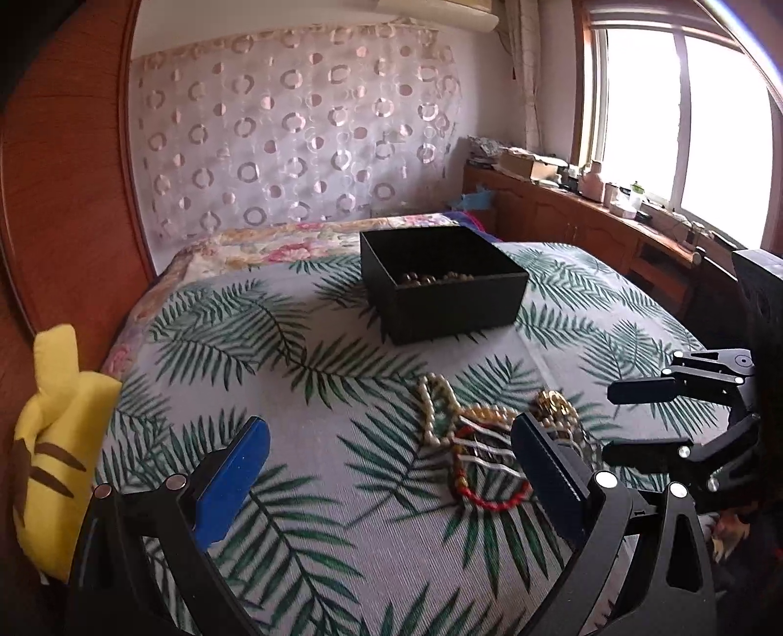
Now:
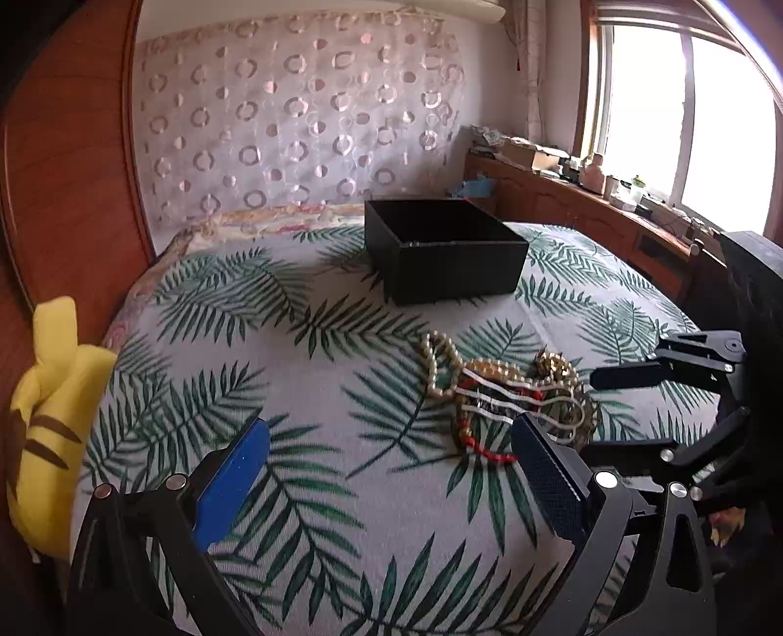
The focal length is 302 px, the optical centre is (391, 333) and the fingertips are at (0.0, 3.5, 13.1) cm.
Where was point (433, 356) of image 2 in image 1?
[430, 401]
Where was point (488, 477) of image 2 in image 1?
[483, 526]
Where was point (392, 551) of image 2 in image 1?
[389, 597]
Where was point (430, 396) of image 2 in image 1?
[427, 444]
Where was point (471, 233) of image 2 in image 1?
[469, 263]
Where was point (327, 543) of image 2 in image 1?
[326, 589]
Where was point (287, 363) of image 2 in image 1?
[284, 410]
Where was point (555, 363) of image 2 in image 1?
[554, 403]
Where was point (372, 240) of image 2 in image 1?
[368, 274]
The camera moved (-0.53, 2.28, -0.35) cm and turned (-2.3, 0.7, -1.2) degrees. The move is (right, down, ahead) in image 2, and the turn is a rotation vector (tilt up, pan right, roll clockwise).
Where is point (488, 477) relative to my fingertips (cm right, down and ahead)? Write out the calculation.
Match in image 1: (483, 526)
Lens distortion: too large to triangulate
Estimated depth ≈ 14.1 cm
Right of the camera ≈ 5.2 cm
Down from the camera ≈ 7.7 cm
Offset = (right, down, depth) - fingertips = (5.2, 7.7, 14.1) - (0.0, 3.5, 13.1) = (5.2, 4.2, 1.0) cm
Would the fingertips close on that exact spot? no
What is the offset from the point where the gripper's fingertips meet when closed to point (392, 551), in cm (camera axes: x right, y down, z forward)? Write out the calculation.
Match in image 1: (389, 597)
Lens distortion: too large to triangulate
Estimated depth ≈ 11.1 cm
Right of the camera ≈ 0.1 cm
Down from the camera ≈ 10.0 cm
Offset = (right, down, depth) - fingertips = (0.1, 10.0, 11.1) - (0.0, 3.5, 13.1) = (0.1, 6.5, -2.0) cm
Would the fingertips close on that exact spot? no
